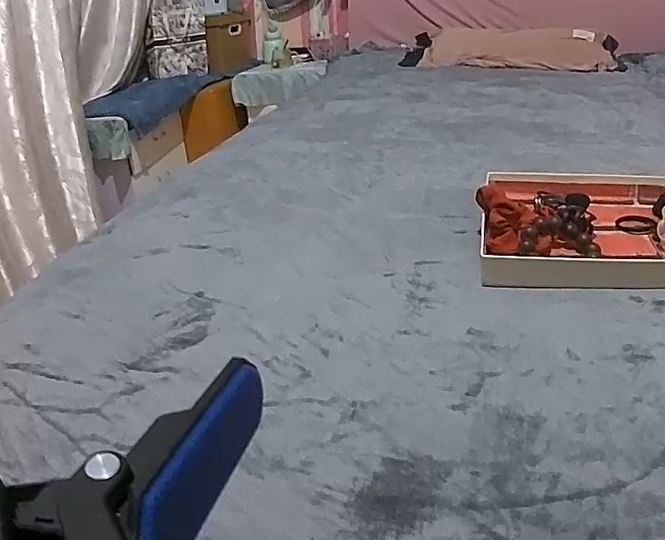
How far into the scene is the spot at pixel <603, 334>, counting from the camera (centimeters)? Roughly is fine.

40 cm

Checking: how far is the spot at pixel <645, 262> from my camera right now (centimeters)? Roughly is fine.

43 cm

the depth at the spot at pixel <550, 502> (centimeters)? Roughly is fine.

27 cm

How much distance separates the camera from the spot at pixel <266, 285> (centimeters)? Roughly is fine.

54 cm

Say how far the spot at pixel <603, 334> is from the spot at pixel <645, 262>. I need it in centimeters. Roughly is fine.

10 cm

